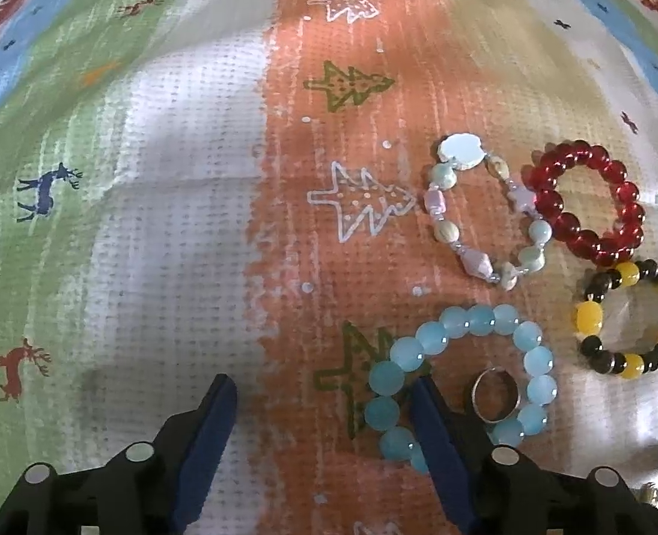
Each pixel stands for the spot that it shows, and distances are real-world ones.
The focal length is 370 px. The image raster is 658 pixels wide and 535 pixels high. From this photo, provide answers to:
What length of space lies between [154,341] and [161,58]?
5.63 inches

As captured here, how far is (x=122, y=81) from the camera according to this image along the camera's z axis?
149mm

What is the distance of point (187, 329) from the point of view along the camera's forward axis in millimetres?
118

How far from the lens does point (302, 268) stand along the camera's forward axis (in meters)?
0.130

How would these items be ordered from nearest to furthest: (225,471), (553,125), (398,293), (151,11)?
1. (225,471)
2. (398,293)
3. (553,125)
4. (151,11)

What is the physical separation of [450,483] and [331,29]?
0.213m

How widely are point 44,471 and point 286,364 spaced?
0.266 feet

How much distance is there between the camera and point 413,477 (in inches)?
4.21

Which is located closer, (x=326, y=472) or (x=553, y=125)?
(x=326, y=472)

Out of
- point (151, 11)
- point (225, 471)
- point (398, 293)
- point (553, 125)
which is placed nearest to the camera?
point (225, 471)

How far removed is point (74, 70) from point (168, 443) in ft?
0.713

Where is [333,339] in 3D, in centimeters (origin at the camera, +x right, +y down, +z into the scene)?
(0.2, 2.4, 12.2)

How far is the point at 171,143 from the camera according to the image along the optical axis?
144mm

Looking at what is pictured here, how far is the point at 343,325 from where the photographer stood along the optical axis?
12.4 centimetres

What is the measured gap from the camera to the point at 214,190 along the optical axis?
0.453 feet

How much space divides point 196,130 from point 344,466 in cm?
14.5

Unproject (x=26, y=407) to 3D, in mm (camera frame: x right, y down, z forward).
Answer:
(-117, 52, 99)

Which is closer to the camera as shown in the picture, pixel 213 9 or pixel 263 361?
pixel 263 361

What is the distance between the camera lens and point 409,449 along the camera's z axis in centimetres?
10.9

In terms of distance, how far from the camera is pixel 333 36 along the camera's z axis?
17.5 centimetres

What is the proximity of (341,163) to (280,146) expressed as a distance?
26 millimetres

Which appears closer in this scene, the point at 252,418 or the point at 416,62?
the point at 252,418

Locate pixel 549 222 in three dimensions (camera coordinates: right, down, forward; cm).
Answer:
(9.8, -2.2, 14.4)
